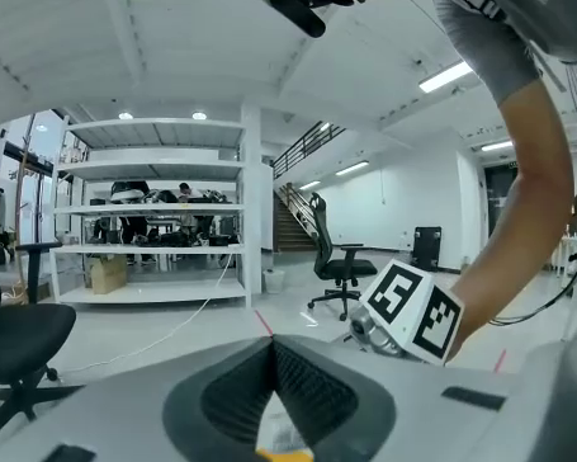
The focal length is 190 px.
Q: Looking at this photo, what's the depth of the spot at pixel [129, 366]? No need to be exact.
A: Looks like 77 cm.
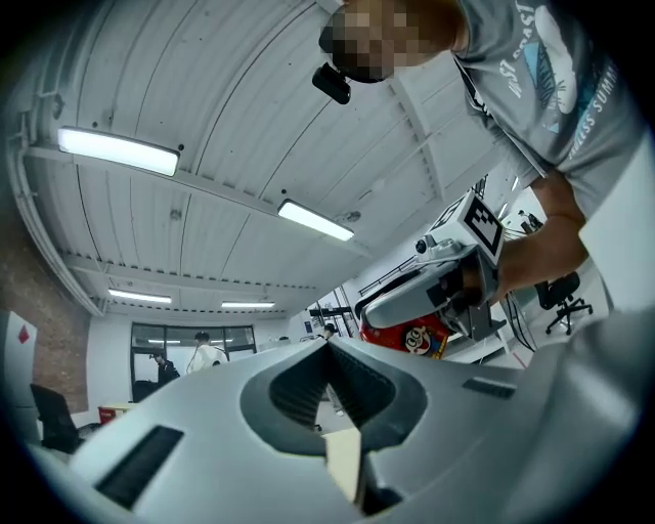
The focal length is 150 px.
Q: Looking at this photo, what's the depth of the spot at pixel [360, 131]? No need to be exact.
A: Looks like 144 cm.
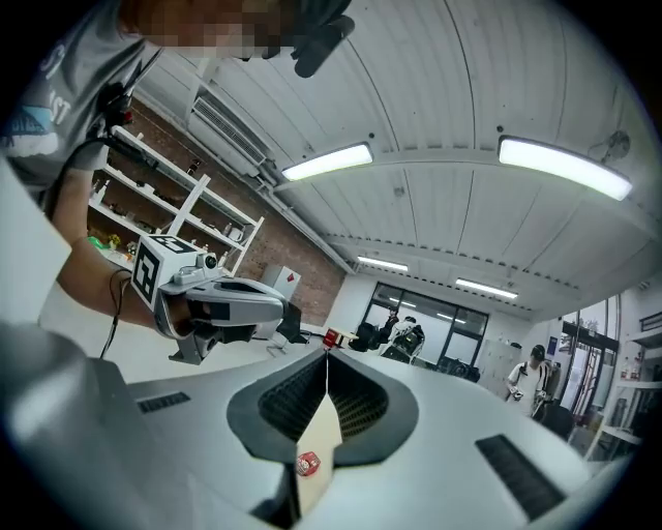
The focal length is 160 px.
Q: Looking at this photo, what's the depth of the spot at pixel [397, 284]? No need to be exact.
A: Looks like 471 cm.
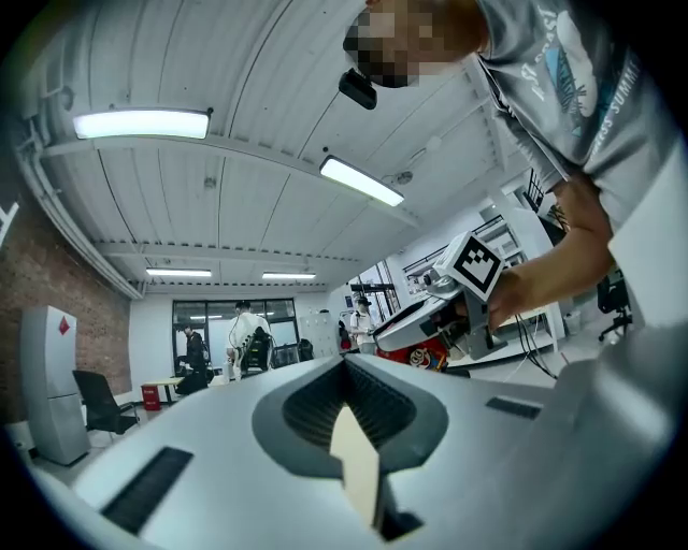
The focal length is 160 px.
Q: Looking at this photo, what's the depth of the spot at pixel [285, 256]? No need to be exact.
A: Looks like 342 cm.
